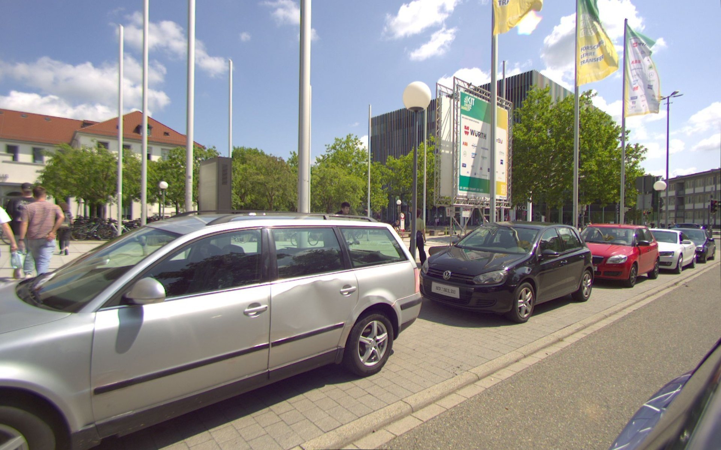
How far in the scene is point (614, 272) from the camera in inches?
349

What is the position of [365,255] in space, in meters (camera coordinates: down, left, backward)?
(1.39, -0.40, -15.16)

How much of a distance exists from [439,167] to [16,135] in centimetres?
6631

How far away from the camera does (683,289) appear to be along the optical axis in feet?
29.0

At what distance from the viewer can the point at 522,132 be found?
93.1ft

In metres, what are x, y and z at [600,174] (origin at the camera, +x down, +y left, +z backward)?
(-3.12, -17.13, -26.07)

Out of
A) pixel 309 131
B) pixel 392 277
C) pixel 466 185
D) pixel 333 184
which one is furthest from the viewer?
pixel 333 184

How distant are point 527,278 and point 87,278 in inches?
332

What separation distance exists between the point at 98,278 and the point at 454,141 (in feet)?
32.8

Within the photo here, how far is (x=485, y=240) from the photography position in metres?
7.77

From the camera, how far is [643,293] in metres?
8.24

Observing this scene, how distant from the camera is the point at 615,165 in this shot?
26830 mm

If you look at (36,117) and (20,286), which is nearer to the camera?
(20,286)

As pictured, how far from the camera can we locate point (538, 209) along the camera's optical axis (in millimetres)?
78010

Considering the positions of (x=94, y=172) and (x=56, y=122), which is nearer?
(x=94, y=172)

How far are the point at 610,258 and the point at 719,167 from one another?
8825 centimetres

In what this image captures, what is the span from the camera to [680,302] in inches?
290

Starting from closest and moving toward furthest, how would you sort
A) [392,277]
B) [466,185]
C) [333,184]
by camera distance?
[392,277]
[466,185]
[333,184]

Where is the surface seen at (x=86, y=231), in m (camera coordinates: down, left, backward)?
(0.55, 13.95, -19.33)

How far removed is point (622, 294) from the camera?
7933 mm

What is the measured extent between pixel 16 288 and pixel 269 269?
2.22 m

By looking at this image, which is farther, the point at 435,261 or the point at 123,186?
the point at 123,186

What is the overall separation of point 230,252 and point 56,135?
70785mm
